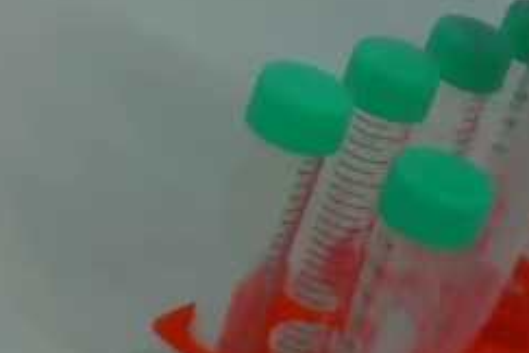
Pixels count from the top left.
(1) To correct an aim that landed on the green screw cap at 436,195 when the test tube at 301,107 was the target, which way in the image should it move, right or left?
[A] right [B] left
Solution: [B] left
(2) Sweeping across the picture rightward, which of the green screw cap at 436,195 or the test tube gets touched first?
[A] the test tube [B] the green screw cap
Solution: [A] the test tube
(3) If a level laser beam moves downward across the image from its top, which of the test tube or the green screw cap at 436,195 does it cross first?
[A] the green screw cap [B] the test tube
Solution: [B] the test tube
